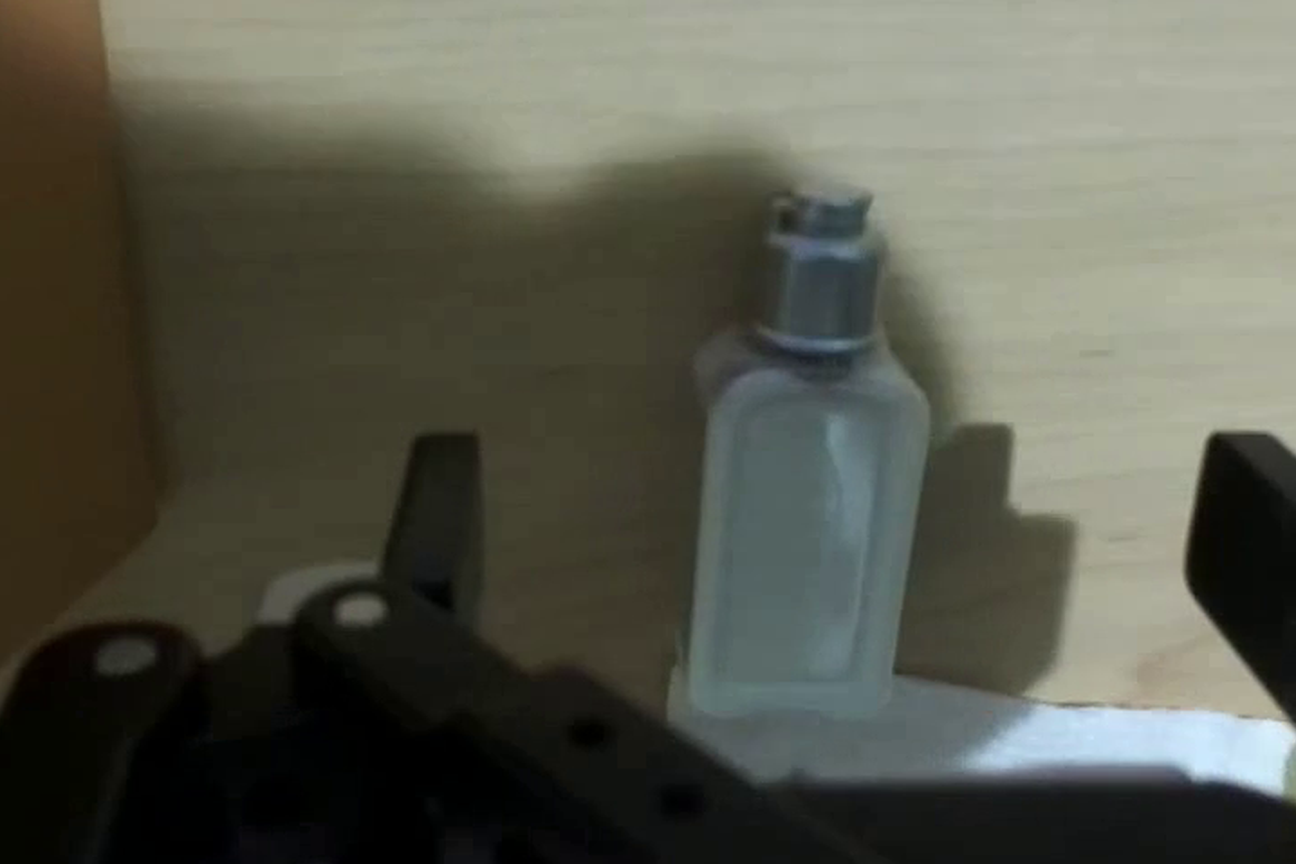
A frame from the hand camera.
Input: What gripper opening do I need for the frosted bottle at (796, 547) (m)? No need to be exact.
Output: around 0.03m
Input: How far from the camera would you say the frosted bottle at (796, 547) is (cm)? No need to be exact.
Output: around 19cm
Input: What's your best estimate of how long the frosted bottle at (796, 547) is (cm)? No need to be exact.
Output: around 8cm
